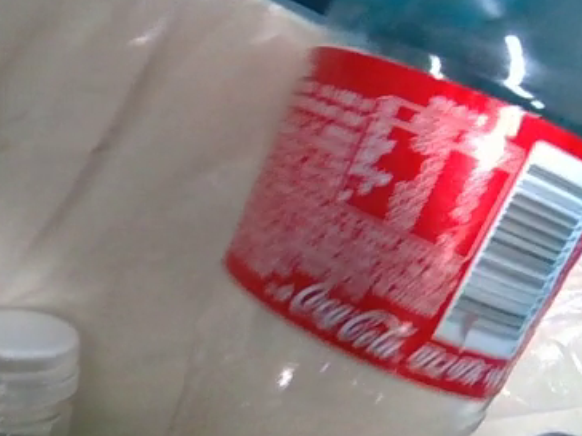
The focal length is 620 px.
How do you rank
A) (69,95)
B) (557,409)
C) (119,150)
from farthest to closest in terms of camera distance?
1. (557,409)
2. (119,150)
3. (69,95)

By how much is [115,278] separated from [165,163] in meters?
0.044

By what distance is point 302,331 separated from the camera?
0.106 meters

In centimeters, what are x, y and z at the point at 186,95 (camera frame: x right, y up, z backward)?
(-2.4, 2.8, -14.5)

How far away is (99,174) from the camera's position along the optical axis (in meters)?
0.155

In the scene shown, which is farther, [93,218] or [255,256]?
[93,218]

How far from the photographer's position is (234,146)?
162mm

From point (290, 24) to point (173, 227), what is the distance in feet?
0.213

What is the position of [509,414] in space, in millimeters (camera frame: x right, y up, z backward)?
(63, -57, -181)

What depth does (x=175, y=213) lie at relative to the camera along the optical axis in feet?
0.564

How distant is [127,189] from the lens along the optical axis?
0.530 feet

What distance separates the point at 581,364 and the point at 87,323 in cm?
14.6

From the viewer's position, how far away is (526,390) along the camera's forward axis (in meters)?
0.177

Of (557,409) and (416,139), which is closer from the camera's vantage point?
(416,139)

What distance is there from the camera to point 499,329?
0.342ft

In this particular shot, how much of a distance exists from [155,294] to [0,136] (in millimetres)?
78

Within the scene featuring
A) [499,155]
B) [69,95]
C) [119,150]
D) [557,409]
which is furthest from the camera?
[557,409]

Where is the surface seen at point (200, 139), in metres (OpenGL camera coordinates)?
(-0.023, 0.019, -0.158)

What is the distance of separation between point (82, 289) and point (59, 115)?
6.8 centimetres

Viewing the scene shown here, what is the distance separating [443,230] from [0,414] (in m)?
0.145

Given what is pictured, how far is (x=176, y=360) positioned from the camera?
213 millimetres

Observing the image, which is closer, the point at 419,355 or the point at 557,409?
the point at 419,355

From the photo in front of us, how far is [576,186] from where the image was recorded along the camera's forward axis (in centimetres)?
10.3
